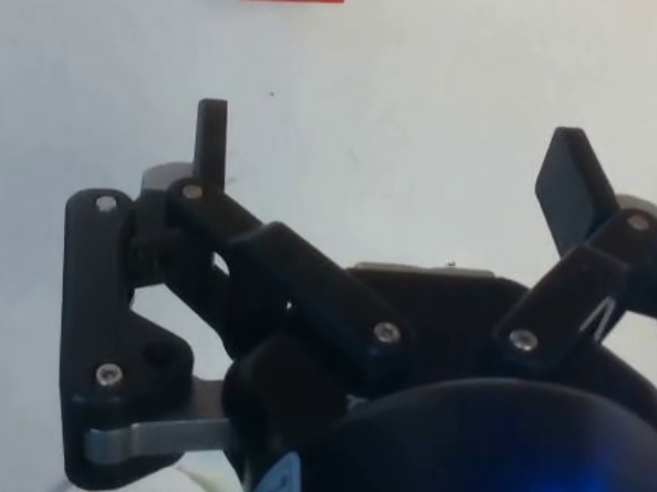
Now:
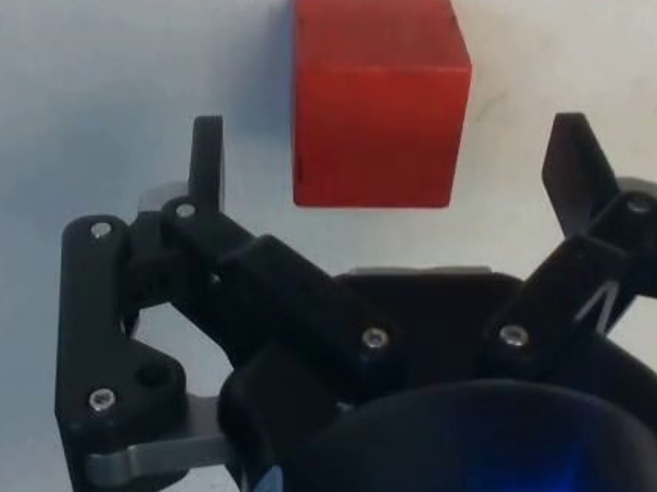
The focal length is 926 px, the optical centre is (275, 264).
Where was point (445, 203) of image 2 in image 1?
[341, 0]
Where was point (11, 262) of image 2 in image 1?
[36, 55]
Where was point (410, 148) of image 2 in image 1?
out of view
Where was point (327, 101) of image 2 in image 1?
out of view
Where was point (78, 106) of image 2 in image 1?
out of view
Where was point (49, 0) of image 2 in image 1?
out of view
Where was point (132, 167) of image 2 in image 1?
out of view
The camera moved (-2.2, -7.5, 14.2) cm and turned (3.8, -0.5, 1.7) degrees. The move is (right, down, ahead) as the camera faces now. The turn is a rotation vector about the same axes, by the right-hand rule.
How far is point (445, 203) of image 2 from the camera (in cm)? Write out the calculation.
Match in image 1: (341, 0)
Lens distortion: small
Without the rotation = (341, 0) rotated by (-3.8, 0.5, -1.7) degrees = (341, 63)
Shift in y = 63 - 203 = -140 px
Pixels from centre = 63 - 264 = -201 px
Depth = (focal length * move down - pixels from centre * move ahead) / shift = (926 * (-7.5) - (-201) * 14.2) / (-140) = (-6945 - (-2854.2)) / (-140) = -4090.8 / (-140) = 29.2 cm
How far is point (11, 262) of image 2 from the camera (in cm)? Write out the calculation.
Match in image 1: (36, 55)
Lens distortion: small
Without the rotation = (36, 55) rotated by (-3.8, 0.5, -1.7) degrees = (42, 126)
Shift in y = 126 - 262 = -136 px
Pixels from centre = 126 - 264 = -138 px
Depth = (focal length * move down - pixels from centre * move ahead) / shift = (926 * (-7.5) - (-138) * 14.2) / (-136) = (-6945 - (-1959.6)) / (-136) = -4985.4 / (-136) = 36.7 cm
